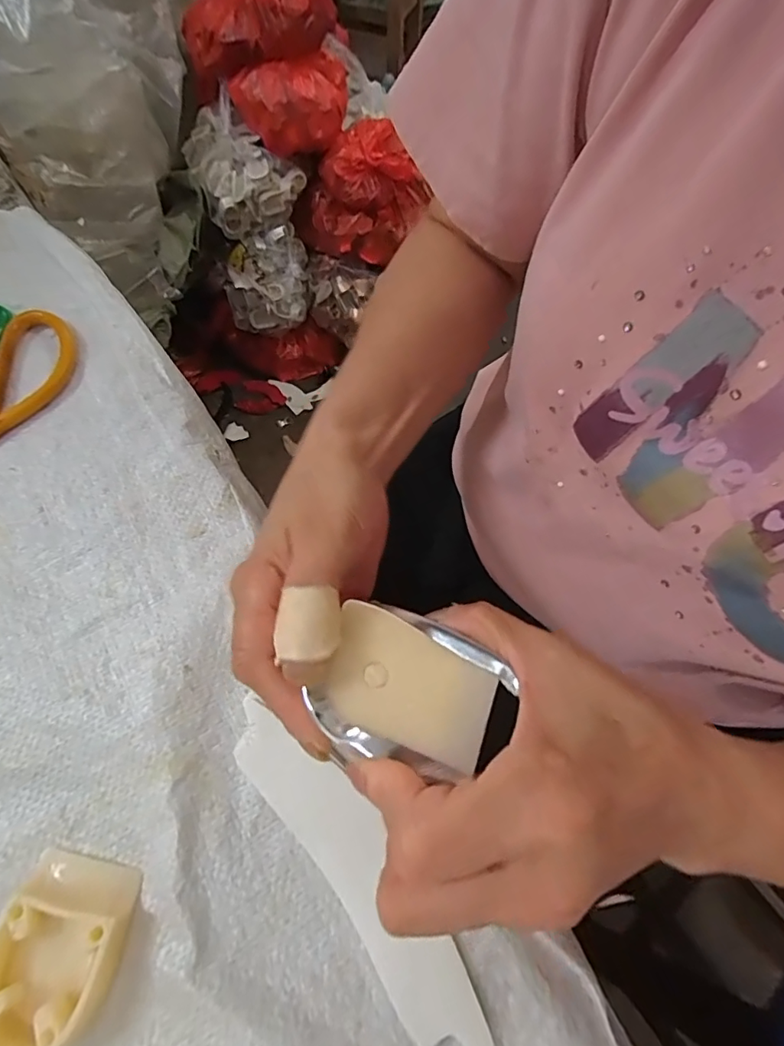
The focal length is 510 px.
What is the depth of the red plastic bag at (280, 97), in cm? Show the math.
Edges: (227, 91), (347, 91)
Actual size ≈ 22.9 cm
Apparent size = 347 - 227 = 120 px
Depth = focal length · actual size / apparent size = 510 · 22.9 / 120 = 97.3 cm
